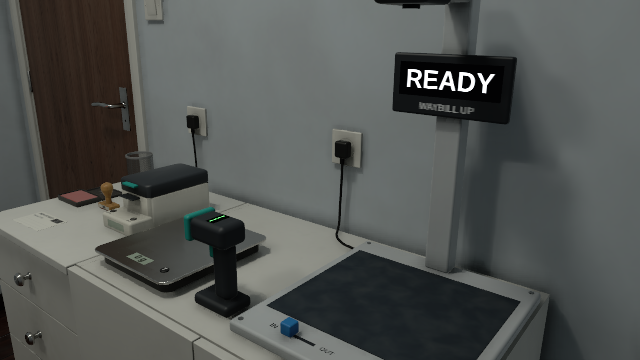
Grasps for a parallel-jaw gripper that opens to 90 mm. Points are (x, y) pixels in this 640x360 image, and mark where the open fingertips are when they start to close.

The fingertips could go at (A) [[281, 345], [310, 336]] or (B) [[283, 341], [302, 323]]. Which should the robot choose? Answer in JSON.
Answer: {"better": "B", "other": "misses"}

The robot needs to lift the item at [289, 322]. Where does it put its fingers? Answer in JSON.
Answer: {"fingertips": [[275, 335], [303, 327]]}

